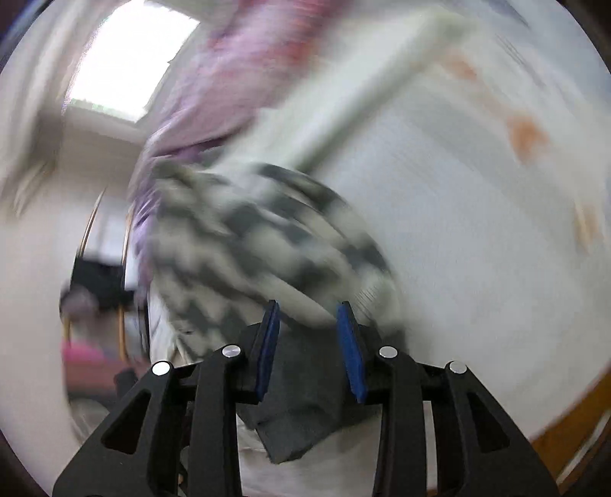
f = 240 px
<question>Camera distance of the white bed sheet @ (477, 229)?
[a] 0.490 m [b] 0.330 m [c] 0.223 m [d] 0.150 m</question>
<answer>[d]</answer>
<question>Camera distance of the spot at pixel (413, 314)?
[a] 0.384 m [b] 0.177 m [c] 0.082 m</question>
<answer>[b]</answer>
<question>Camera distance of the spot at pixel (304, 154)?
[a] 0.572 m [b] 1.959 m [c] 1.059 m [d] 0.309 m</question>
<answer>[d]</answer>
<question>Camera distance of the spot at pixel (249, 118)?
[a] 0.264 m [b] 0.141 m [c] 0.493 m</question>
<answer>[c]</answer>
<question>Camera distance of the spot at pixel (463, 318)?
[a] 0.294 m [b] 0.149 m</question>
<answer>[b]</answer>
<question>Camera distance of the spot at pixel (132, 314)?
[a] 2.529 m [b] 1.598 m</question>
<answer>[b]</answer>
